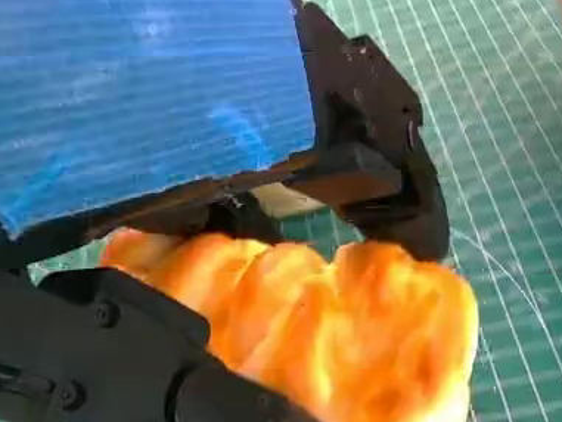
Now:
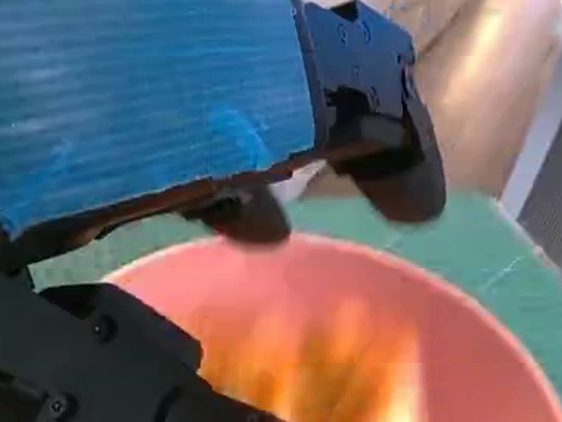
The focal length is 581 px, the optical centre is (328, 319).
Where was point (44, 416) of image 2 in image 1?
on the gripper
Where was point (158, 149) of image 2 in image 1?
on the gripper
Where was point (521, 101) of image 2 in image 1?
out of view
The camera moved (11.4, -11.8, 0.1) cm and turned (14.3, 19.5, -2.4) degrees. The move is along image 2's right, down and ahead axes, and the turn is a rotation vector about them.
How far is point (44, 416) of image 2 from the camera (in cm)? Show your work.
Same point in image 1: it moves with the camera, so can't triangulate
Estimated depth ≈ 7.7 cm
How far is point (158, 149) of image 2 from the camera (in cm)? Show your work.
Same point in image 1: it moves with the camera, so can't triangulate
Estimated depth ≈ 6.1 cm
